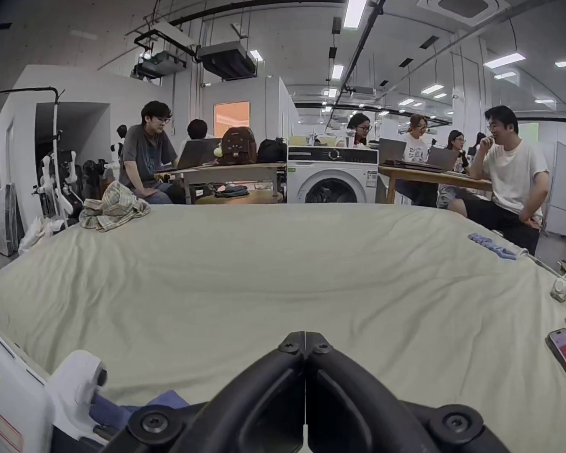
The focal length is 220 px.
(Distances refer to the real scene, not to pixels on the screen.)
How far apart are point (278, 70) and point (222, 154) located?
687.5 cm

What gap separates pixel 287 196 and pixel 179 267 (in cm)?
102.8

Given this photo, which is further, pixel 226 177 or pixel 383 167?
pixel 226 177

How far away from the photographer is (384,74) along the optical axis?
600.6cm

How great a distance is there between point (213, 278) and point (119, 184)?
78.3 cm

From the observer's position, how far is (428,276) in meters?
0.361

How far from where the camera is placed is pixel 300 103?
266.99 inches

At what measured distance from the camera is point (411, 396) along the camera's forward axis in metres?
0.156

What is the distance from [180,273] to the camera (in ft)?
1.352

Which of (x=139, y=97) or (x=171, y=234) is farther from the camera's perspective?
(x=139, y=97)

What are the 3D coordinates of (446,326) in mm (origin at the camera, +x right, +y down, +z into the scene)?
(239, 147, 236)

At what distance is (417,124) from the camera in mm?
1786

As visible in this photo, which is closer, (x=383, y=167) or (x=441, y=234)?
(x=441, y=234)

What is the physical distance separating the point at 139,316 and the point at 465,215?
169.2 cm

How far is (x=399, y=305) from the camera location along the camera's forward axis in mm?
297

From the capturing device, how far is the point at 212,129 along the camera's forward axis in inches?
228.13

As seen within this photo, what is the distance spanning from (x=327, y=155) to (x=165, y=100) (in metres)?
5.938

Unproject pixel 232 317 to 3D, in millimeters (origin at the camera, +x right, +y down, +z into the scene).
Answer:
(-76, 132, 297)

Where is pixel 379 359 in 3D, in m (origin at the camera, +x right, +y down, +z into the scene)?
(0.113, 0.160, 0.211)

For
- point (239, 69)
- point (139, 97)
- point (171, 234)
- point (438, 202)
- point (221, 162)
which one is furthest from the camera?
point (239, 69)

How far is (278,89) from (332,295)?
6.415m

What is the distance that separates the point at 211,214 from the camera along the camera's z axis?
849mm

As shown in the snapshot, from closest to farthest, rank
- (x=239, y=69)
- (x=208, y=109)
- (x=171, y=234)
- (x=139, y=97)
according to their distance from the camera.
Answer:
(x=171, y=234), (x=139, y=97), (x=239, y=69), (x=208, y=109)
